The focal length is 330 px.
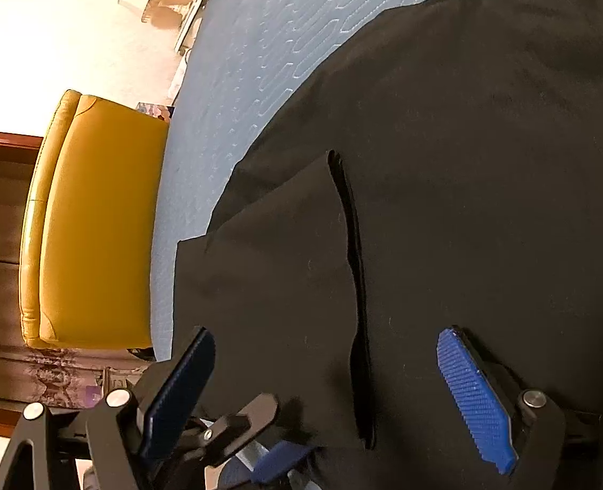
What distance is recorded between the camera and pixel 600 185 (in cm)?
7.1

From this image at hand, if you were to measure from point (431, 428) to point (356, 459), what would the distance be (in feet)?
0.20

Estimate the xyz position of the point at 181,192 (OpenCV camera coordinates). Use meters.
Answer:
(-0.254, -0.110, 0.662)

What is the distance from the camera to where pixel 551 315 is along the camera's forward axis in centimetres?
8.5

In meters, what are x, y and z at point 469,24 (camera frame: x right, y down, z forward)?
(0.075, -0.103, 0.113)

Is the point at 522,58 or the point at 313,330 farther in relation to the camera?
the point at 313,330

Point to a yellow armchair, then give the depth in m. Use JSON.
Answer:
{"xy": [95, 233], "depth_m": 0.845}

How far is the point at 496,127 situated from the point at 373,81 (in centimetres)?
8.8

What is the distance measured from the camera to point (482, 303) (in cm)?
11.0

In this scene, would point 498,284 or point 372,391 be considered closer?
point 498,284

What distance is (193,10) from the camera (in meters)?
1.48

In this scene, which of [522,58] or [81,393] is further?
[81,393]

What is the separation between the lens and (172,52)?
176.0cm

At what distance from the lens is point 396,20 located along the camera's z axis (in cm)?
15.5

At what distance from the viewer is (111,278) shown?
865mm

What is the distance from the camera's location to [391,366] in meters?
0.14

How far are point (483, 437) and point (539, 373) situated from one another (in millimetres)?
38

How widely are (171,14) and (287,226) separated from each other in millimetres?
2258
